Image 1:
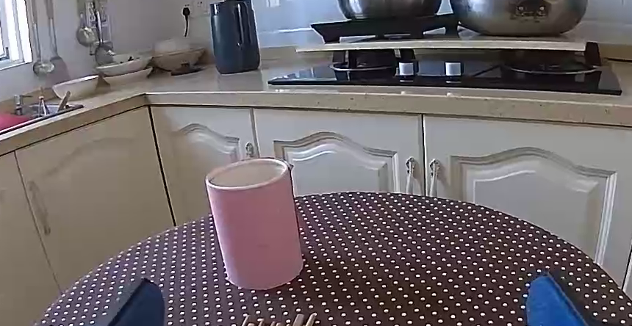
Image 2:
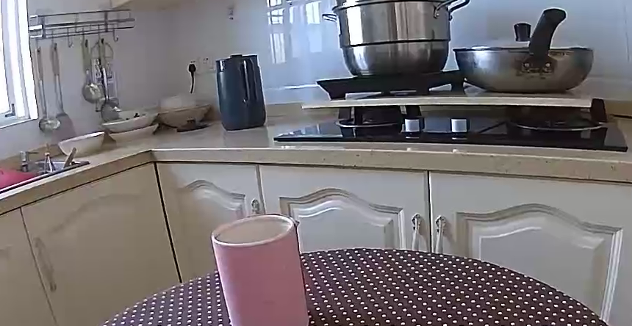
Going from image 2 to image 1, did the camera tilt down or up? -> Down.
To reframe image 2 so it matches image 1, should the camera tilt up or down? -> Down.
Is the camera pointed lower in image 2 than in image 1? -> No.
